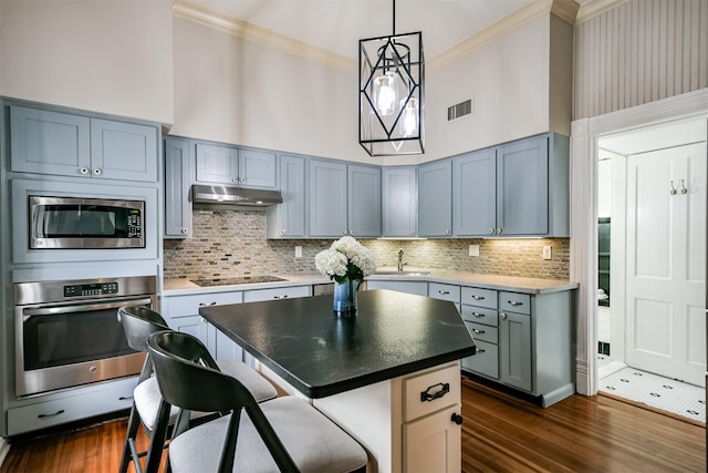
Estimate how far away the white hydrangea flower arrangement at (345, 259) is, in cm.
174.7
